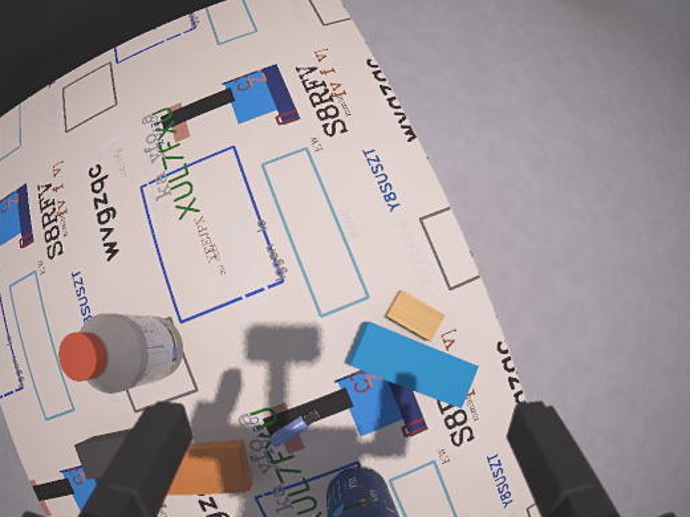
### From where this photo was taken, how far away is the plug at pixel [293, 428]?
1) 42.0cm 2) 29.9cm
2)

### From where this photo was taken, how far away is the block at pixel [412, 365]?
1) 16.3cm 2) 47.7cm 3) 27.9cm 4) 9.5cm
3)

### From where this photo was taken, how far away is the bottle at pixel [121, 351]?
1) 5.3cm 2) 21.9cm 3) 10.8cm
2)

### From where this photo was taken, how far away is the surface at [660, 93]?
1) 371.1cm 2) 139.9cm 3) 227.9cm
2)

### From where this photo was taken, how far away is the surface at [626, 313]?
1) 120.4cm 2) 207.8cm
1)

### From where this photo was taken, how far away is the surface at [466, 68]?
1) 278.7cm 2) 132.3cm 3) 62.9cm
2)

